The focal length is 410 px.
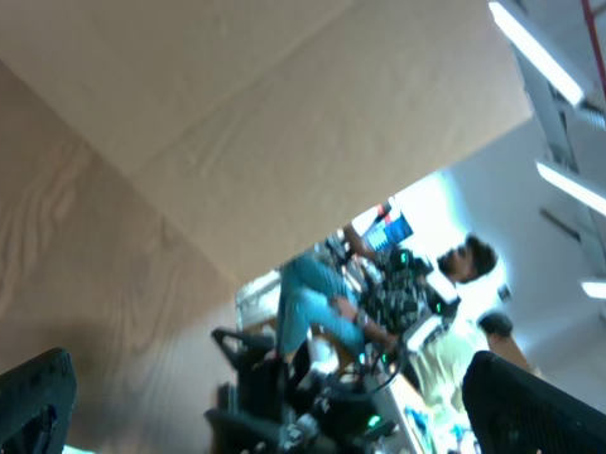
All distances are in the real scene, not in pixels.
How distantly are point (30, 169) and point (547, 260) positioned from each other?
5212mm

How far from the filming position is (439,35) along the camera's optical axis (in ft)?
2.631

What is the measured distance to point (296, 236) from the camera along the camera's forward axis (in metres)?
1.005

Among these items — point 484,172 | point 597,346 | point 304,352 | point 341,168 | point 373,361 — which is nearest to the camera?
point 304,352

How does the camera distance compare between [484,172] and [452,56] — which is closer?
[452,56]

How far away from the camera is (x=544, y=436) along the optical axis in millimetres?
74

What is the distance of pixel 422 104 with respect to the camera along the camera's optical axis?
0.867 meters

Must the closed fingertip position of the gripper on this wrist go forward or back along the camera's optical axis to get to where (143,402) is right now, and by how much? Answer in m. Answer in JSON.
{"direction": "forward", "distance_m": 0.457}

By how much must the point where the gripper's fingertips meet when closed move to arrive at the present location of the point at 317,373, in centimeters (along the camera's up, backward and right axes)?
(-12.2, -34.3, 2.4)

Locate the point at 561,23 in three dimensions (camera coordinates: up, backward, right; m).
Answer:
(1.416, -2.992, 1.783)

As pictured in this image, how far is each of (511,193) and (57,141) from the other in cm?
450.3

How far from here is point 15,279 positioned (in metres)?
0.473

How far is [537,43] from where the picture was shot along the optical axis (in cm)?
261.4

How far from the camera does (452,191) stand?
4.361m

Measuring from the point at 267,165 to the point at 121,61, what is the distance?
1.156 feet

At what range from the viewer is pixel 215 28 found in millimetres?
742

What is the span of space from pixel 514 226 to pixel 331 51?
14.372 feet

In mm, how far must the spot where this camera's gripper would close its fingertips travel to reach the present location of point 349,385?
432

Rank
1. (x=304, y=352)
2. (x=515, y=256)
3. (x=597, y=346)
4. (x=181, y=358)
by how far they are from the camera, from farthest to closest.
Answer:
(x=597, y=346), (x=515, y=256), (x=181, y=358), (x=304, y=352)

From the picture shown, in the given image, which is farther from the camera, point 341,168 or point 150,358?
point 341,168

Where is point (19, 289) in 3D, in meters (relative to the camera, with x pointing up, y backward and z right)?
(-0.077, -0.469, -0.346)

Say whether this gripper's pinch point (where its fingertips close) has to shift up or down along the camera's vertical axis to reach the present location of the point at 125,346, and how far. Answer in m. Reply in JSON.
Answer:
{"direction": "down", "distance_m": 0.142}

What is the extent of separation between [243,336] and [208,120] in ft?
1.634

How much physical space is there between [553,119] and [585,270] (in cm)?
202.5

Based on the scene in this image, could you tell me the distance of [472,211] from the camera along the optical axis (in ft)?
14.680

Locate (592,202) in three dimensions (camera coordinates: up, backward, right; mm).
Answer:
(189, -3334, 2217)
